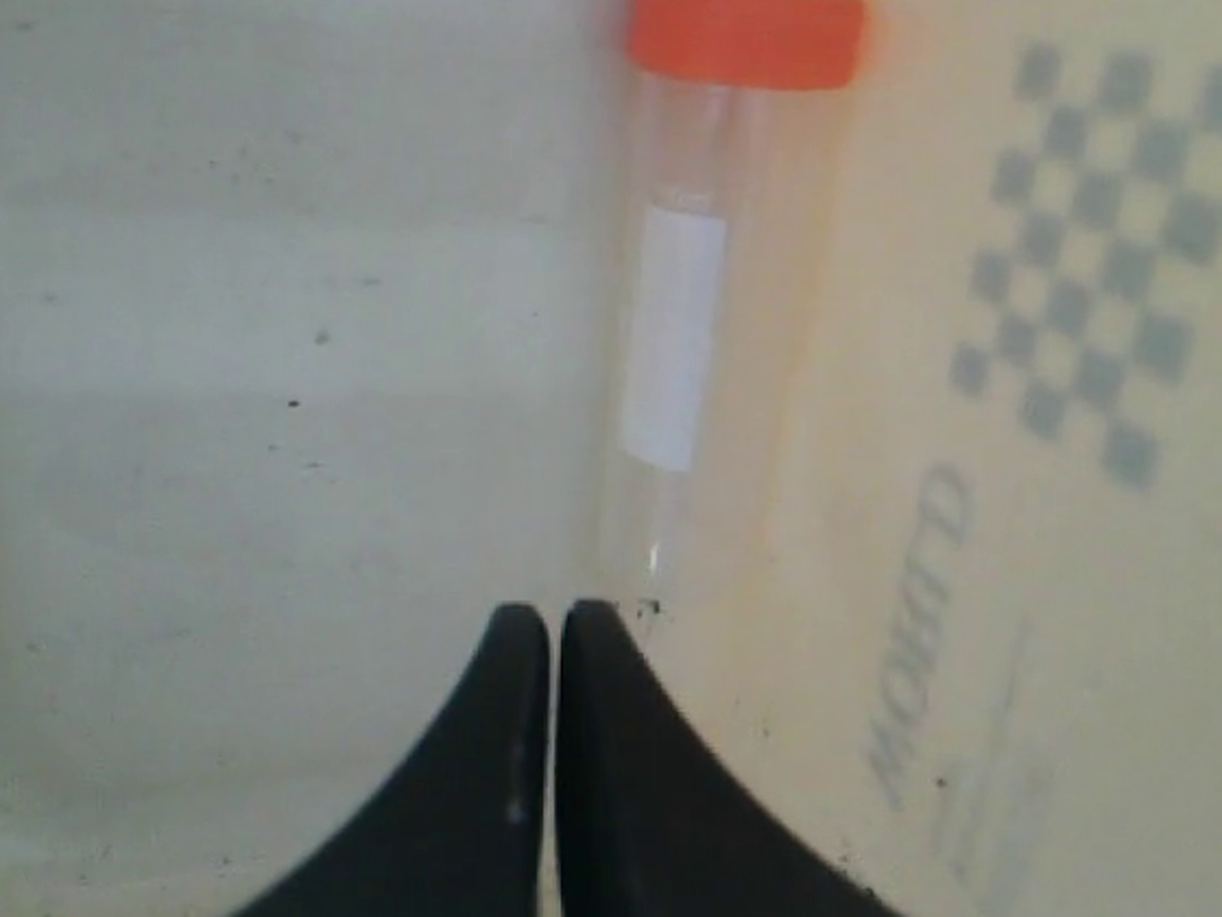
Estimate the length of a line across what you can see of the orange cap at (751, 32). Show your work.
Actual size ≈ 3.3 cm
Endpoints: (632, 20), (858, 44)
Size in pixels = √((858 - 632)² + (44 - 20)²) = 227 px
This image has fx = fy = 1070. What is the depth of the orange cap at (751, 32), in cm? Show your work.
Distance from the camera = focal length × actual size / size in pixels = 1070 × 3.3 / 227 = 15.6 cm
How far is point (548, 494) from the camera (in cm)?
19.7
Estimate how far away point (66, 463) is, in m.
0.172
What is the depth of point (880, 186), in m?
0.159
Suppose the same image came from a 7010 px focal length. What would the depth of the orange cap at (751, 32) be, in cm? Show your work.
Distance from the camera = focal length × actual size / size in pixels = 7010 × 3.3 / 227 = 101.9 cm
